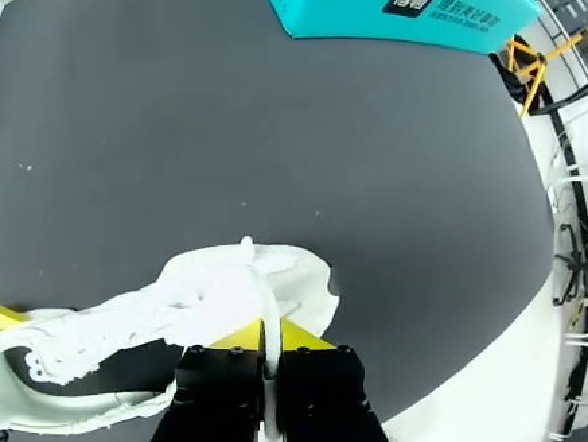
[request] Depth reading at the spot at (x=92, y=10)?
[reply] Its depth is about 20.8 centimetres.
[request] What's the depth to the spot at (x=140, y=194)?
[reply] The camera is 20.7 centimetres from the spot at (x=140, y=194).
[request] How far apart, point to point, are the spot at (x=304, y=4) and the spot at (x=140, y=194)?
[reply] Best guess: 22.6 centimetres.
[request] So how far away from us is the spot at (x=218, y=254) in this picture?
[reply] Roughly 20.6 centimetres.
